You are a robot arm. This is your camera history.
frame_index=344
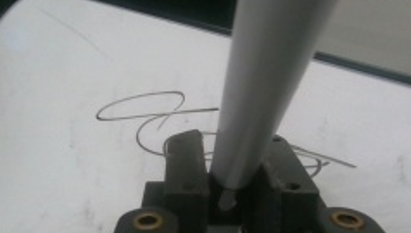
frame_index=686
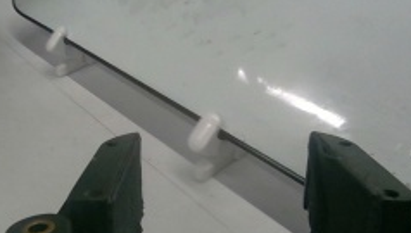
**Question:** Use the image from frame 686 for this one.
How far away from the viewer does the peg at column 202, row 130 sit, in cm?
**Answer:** Roughly 20.0 cm

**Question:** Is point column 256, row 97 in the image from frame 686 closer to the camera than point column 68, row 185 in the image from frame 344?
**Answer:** No

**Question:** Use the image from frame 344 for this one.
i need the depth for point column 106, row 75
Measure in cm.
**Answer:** Roughly 18.6 cm

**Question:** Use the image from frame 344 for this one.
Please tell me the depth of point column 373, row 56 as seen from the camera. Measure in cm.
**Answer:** Roughly 138.9 cm

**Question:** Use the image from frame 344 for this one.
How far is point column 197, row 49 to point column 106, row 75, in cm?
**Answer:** Roughly 4.8 cm

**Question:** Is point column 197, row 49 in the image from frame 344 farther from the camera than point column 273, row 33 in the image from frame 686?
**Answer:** No

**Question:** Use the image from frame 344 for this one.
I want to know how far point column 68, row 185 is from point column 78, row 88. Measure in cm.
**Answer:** Roughly 5.3 cm

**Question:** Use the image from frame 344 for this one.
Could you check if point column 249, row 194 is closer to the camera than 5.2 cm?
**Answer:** No

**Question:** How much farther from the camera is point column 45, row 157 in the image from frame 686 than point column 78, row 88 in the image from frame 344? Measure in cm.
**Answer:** 5.1 cm

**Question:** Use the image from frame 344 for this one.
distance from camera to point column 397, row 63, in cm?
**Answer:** Roughly 135.2 cm

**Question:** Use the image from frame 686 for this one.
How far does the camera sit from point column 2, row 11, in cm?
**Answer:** Roughly 42.9 cm

